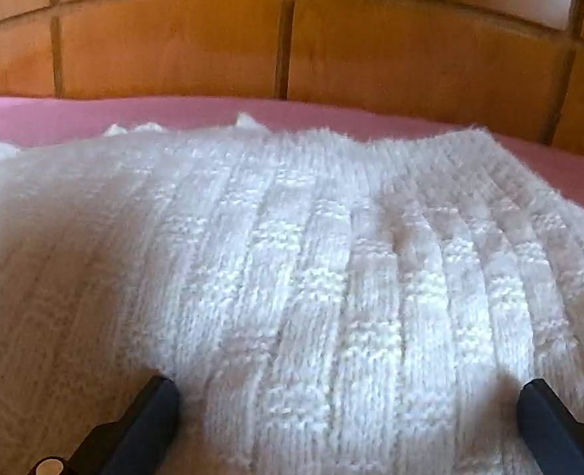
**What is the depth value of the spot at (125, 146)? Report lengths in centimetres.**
20.2 cm

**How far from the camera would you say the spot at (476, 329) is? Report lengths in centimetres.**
11.2 cm

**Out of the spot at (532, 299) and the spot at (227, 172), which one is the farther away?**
the spot at (227, 172)

